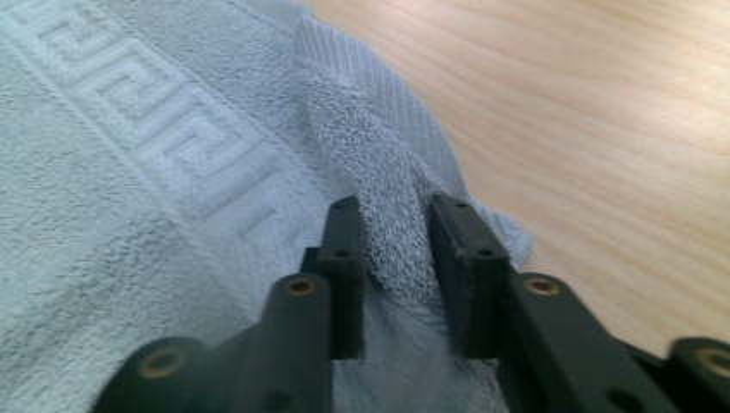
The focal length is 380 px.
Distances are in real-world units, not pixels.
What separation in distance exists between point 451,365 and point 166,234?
90 mm

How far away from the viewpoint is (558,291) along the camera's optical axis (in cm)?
6.9

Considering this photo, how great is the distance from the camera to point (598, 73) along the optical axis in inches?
5.66

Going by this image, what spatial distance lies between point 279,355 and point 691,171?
5.58 inches

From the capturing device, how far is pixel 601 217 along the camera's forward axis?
0.118m

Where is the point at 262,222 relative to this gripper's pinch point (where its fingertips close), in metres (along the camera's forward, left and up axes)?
(0.001, 0.040, 0.001)

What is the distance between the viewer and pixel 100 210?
0.138m

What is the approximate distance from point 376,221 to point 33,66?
193mm

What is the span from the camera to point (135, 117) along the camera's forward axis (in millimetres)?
158

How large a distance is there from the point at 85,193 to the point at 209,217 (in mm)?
66

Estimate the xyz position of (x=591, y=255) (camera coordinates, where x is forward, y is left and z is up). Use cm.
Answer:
(11.2, -6.8, -1.5)

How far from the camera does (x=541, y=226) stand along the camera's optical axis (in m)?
0.118

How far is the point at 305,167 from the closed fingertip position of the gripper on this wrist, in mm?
38

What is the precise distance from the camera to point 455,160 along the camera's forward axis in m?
0.115

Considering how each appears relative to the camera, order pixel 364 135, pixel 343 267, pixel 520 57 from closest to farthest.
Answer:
pixel 343 267
pixel 364 135
pixel 520 57

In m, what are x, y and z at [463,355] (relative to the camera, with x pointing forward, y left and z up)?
(0.079, -0.021, -0.031)

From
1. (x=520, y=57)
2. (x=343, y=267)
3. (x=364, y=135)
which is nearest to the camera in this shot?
(x=343, y=267)

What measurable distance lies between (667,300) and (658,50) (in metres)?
0.102

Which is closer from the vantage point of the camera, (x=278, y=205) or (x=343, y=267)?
(x=343, y=267)

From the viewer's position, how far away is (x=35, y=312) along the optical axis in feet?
0.399

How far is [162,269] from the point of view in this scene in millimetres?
122

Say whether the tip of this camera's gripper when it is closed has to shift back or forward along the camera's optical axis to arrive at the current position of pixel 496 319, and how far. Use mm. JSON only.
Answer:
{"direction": "back", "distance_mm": 36}

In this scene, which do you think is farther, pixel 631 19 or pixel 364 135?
pixel 631 19

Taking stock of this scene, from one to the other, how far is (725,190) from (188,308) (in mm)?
167

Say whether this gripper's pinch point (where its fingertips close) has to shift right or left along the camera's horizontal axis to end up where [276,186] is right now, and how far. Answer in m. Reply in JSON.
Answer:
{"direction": "left", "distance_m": 0.038}

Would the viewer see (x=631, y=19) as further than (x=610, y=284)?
Yes

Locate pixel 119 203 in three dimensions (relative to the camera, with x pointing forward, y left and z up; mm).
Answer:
(139, 91, 1)
